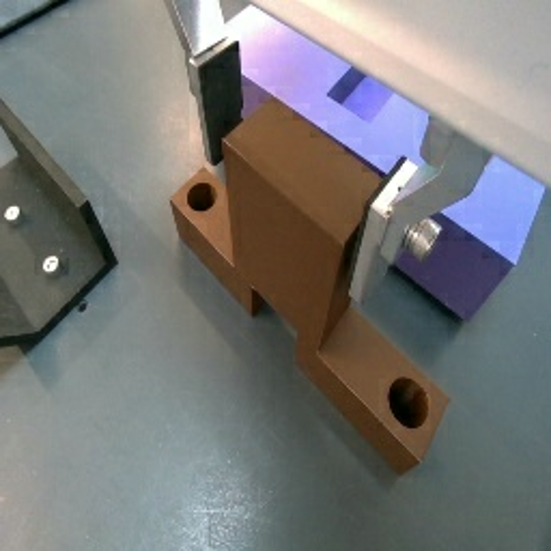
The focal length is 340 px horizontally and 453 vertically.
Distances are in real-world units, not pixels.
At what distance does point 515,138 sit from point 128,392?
0.20 metres

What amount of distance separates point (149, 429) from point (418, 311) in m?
0.17

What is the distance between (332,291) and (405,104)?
0.457 ft

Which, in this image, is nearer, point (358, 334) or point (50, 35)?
point (358, 334)

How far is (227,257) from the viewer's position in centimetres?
19.7

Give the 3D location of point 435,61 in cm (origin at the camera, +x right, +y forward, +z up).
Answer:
(3.3, 6.6, 3.2)

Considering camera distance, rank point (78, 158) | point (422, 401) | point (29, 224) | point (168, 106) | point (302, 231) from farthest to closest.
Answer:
point (168, 106) → point (78, 158) → point (29, 224) → point (422, 401) → point (302, 231)

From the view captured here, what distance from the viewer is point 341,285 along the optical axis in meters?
0.14

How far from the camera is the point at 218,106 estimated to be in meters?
0.15

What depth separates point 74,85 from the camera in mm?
313

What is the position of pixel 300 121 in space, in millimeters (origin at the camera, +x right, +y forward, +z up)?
(13, 140, 48)

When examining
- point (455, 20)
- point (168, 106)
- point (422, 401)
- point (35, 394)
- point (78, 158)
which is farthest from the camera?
point (168, 106)

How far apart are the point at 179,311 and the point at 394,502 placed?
0.15 metres

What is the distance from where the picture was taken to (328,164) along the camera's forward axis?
130 mm

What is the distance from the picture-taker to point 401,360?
172mm

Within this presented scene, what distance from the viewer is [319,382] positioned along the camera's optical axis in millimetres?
190

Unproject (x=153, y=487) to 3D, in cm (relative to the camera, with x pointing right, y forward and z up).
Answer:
(-6.0, 17.4, -8.3)

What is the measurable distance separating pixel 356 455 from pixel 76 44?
0.39m

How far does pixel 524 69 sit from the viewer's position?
57mm

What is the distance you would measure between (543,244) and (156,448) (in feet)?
0.92

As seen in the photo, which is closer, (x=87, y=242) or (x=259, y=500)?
(x=259, y=500)

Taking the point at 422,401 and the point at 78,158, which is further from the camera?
the point at 78,158

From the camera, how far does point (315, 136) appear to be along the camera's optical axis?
136 millimetres
